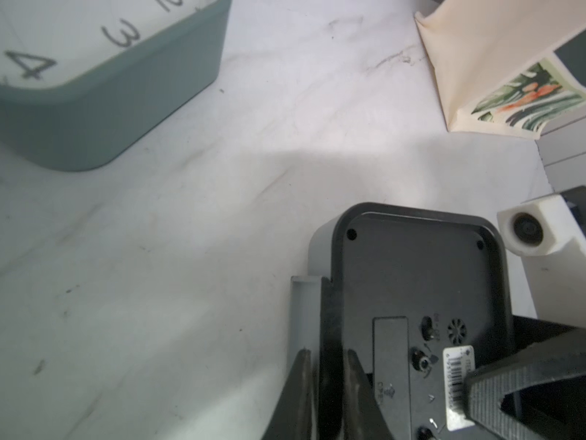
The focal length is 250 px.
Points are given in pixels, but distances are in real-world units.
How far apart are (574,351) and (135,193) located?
0.205 metres

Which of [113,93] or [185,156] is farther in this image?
[185,156]

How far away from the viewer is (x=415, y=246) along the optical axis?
4.49 inches

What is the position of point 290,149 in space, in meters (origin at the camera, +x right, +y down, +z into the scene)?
(0.000, -0.040, 0.150)

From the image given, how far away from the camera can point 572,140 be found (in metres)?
0.374

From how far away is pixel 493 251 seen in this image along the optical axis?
0.124m

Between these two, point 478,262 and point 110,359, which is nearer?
point 110,359

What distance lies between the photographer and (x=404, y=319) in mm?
105

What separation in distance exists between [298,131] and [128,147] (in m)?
0.087

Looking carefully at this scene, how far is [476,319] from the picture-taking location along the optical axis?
0.380 ft

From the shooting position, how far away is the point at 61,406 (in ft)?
0.300

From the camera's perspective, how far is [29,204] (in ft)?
0.323

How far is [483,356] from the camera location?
0.370ft

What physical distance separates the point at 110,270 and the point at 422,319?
0.431ft

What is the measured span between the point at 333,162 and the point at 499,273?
0.370 ft

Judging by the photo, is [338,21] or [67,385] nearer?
[67,385]

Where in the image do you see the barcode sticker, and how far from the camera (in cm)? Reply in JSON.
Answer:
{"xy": [457, 381], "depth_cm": 10.6}

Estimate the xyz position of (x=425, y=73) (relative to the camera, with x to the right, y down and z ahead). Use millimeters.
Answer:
(137, -141, 240)
